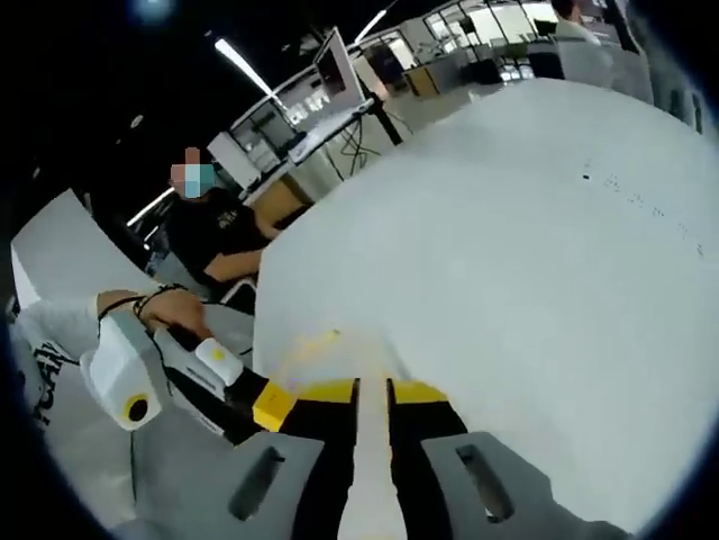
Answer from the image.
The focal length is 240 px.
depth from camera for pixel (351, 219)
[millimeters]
I'd estimate 459 mm.

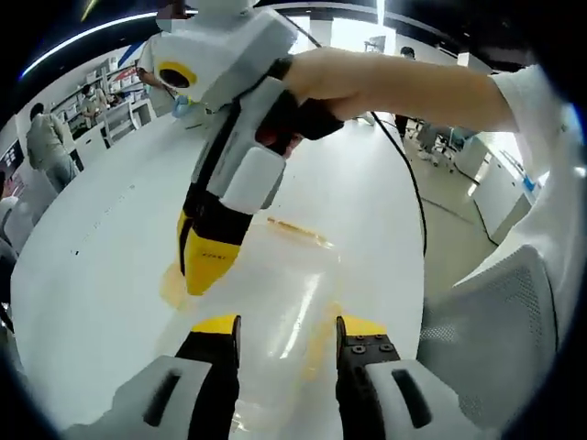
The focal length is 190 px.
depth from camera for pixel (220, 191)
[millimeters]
I'd estimate 84 mm.

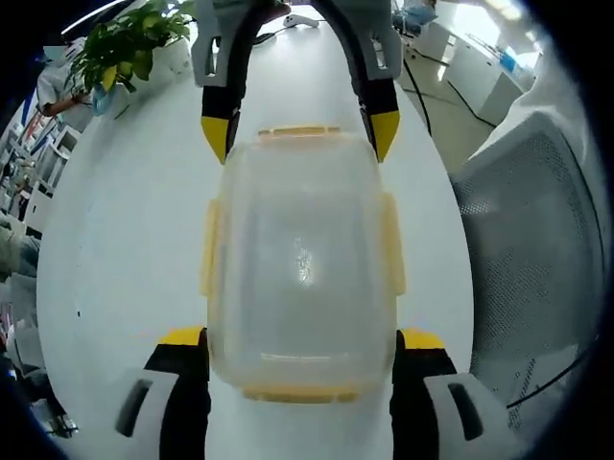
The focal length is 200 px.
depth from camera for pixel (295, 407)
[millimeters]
I'd estimate 139 mm.

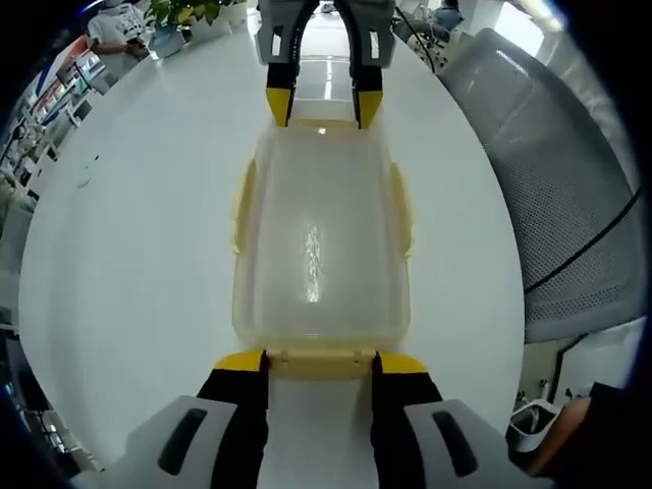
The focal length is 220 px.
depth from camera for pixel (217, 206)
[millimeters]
I'd estimate 152 mm.

